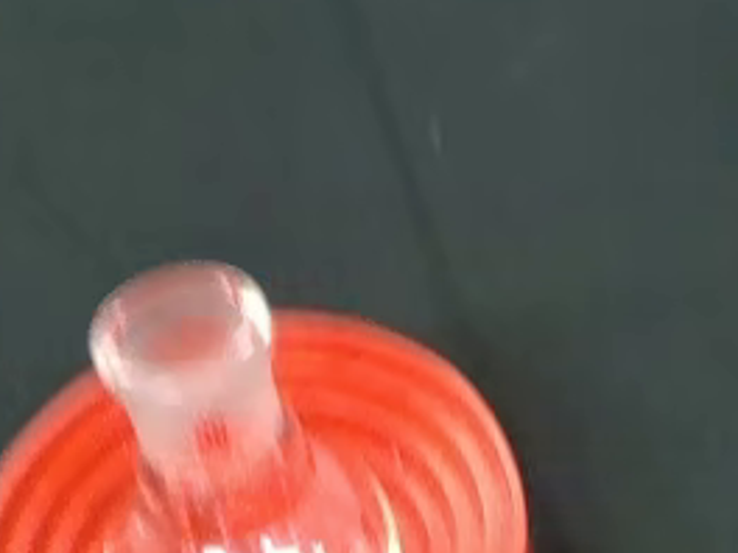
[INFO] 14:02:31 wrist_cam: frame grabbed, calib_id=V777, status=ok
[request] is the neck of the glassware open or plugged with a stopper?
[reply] The neck looks open, with no stopper in it.
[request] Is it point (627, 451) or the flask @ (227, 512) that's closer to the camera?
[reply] The flask @ (227, 512)
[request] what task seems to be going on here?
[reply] It looks like a glass vessel is being placed on or picked up from a red ringed holder, though the photo doesn't show which.
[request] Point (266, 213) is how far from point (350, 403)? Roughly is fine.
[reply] Approx. 11 cm
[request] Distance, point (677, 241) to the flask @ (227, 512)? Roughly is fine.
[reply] Approx. 15 cm
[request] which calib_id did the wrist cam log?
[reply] The logged calib_id is V777.
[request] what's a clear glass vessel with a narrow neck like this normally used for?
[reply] holding or mixing liquids
